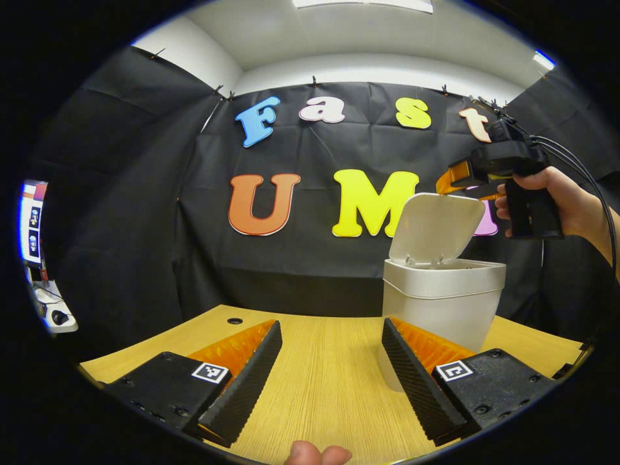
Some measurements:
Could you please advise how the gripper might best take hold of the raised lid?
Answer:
Grip the lid gently by its free edge and swing it about its hinge without forcing it.
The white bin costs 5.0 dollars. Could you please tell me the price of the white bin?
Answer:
The white bin costs 5.0 dollars.
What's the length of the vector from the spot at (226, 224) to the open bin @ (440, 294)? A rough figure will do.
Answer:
747 mm
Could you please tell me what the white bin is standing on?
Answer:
The white bin is standing on a light wood-look table.
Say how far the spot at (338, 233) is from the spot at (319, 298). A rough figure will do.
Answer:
267 mm
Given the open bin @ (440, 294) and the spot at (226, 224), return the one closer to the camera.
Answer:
The open bin @ (440, 294)
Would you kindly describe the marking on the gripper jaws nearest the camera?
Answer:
Each jaw's black base carries a small square black-and-white marker.
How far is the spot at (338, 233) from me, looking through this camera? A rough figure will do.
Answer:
714 mm
